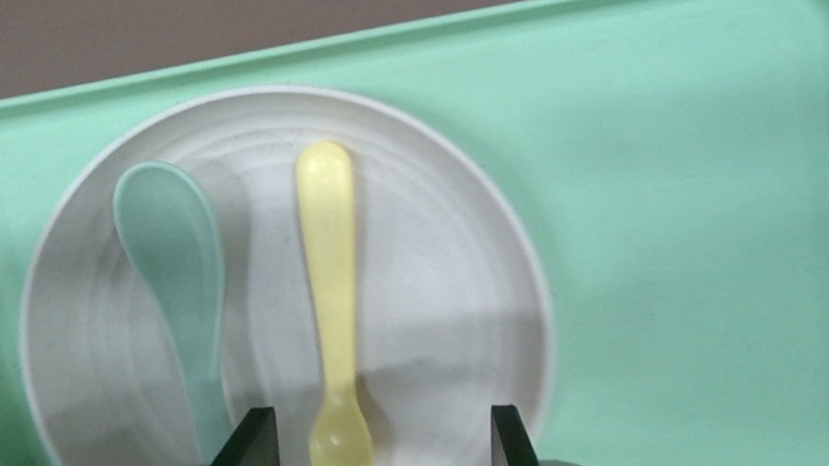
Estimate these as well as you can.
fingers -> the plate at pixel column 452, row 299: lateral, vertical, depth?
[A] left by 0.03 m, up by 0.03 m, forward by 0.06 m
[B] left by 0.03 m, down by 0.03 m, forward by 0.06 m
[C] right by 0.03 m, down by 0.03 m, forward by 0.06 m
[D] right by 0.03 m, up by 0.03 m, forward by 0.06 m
D
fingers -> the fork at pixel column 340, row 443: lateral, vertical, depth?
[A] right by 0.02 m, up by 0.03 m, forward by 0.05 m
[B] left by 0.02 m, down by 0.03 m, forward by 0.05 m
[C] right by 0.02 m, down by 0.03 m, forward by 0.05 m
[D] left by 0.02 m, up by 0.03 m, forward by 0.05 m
B
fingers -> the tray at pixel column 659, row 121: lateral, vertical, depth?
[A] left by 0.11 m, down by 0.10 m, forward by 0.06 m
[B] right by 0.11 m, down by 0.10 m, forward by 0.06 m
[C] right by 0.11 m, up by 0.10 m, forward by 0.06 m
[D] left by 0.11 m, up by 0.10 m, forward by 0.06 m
C
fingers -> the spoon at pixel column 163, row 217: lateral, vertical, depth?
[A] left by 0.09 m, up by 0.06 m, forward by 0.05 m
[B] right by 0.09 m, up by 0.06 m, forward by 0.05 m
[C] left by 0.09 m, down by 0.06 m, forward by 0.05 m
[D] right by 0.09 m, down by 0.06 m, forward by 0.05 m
A
